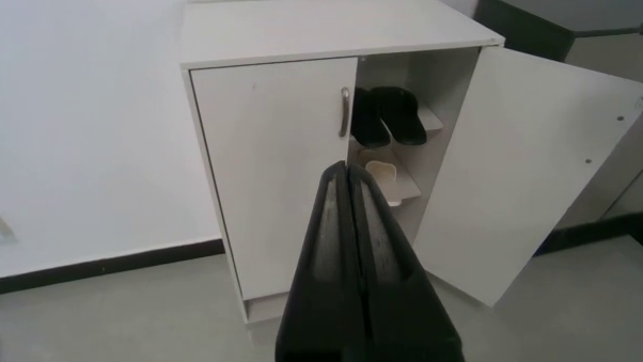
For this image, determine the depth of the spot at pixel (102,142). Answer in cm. About 85.4 cm.
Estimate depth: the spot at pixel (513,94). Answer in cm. About 65.4 cm.
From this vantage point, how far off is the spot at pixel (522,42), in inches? About 30.4 in.
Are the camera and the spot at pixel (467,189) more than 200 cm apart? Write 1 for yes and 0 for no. 0
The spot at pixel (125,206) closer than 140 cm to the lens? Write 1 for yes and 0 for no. 1
